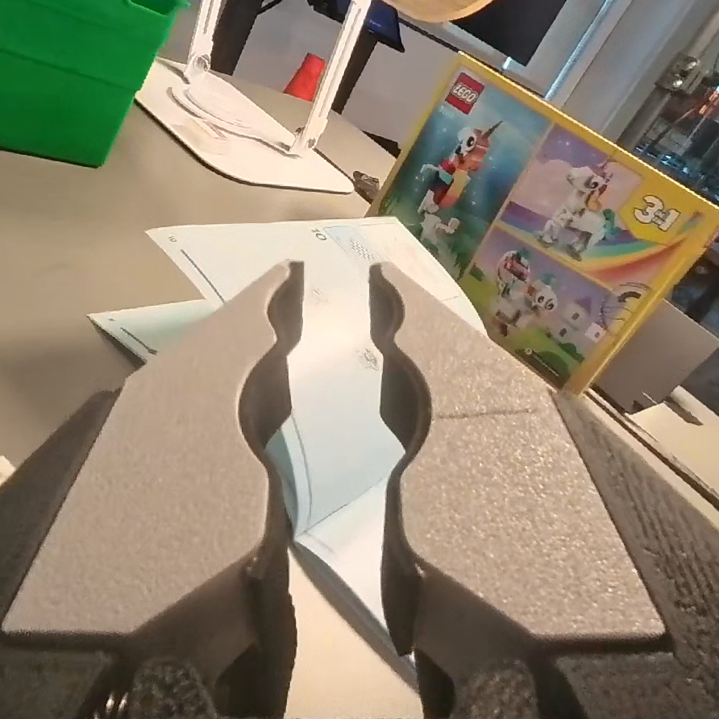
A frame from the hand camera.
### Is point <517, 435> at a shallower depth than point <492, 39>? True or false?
True.

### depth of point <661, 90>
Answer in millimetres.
Around 662 millimeters.

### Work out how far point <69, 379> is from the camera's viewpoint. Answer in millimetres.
Around 221 millimeters.

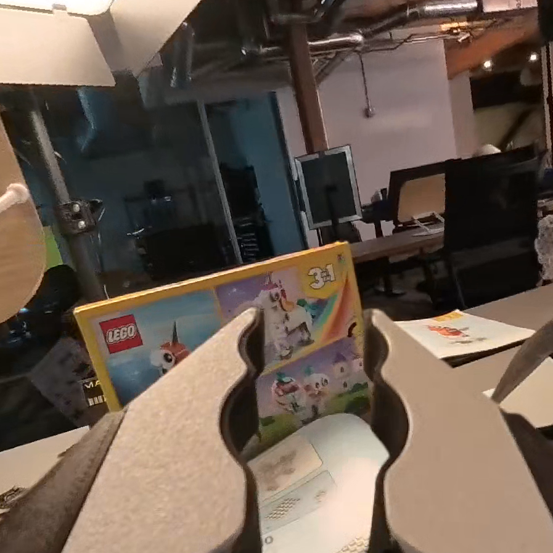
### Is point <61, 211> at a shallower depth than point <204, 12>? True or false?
True.

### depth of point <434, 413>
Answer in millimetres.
Around 89 millimeters.

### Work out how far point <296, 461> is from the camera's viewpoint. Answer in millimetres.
Around 320 millimeters.

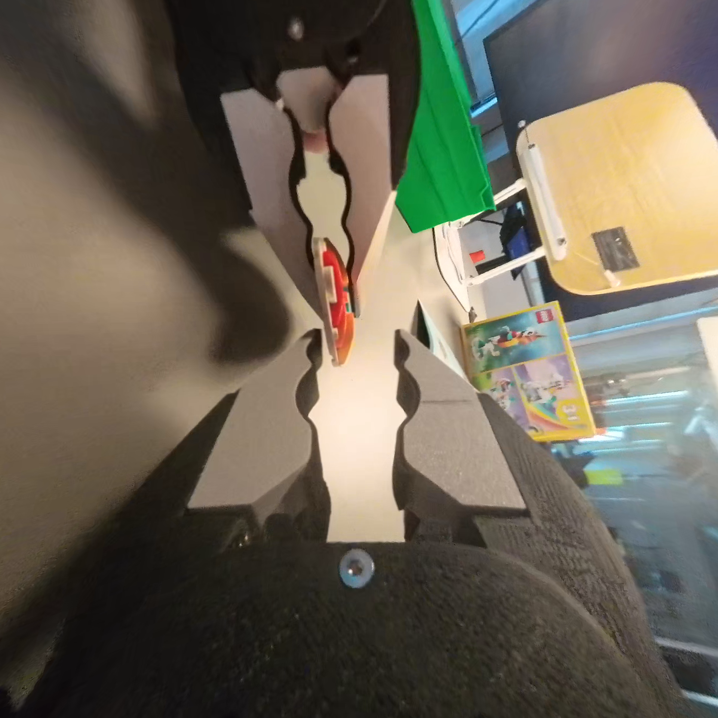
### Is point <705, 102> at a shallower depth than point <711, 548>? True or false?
True.

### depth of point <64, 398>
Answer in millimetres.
Around 89 millimeters.

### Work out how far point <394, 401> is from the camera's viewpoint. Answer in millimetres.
Around 261 millimeters.

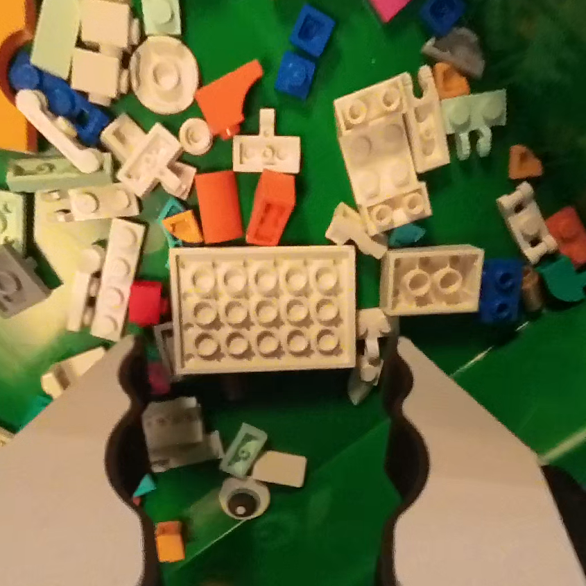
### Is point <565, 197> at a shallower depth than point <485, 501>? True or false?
False.

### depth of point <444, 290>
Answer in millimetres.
Around 151 millimeters.

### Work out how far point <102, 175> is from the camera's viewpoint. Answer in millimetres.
Around 138 millimeters.

